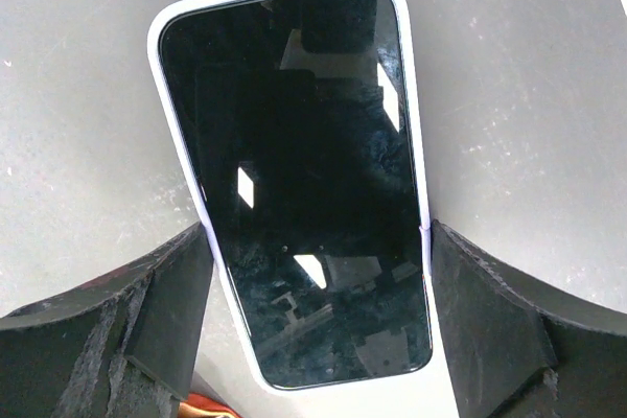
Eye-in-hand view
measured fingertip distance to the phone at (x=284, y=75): 58 millimeters
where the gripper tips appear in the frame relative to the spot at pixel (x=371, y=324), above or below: above
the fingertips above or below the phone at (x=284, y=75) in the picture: below
